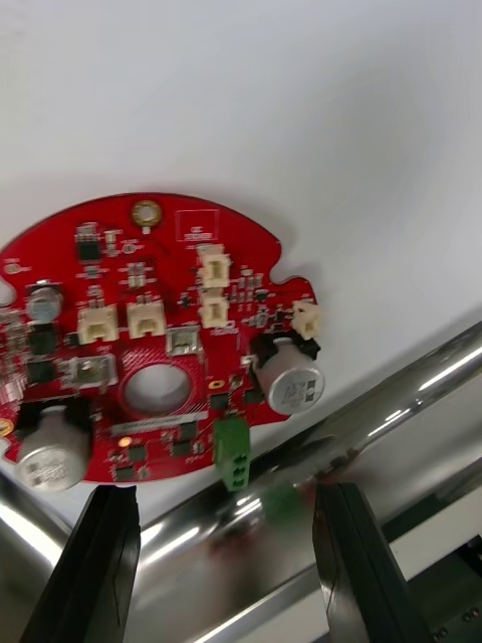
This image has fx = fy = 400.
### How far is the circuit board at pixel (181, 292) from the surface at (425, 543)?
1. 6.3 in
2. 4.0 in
1

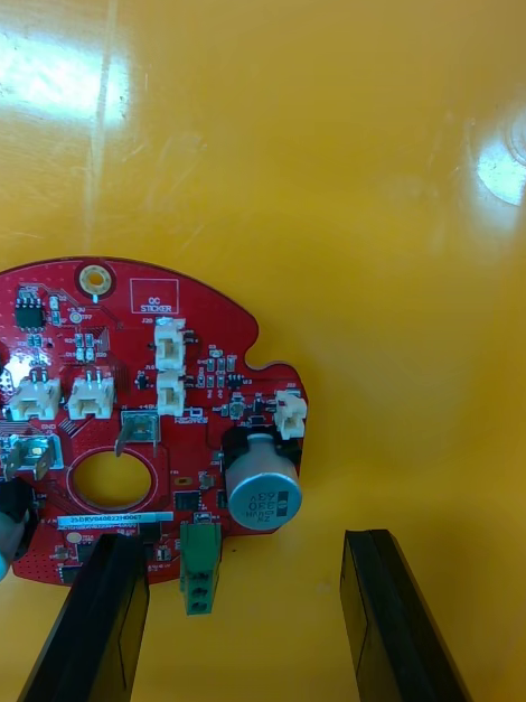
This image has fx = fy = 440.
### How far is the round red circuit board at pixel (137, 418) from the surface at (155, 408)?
0.2 in.

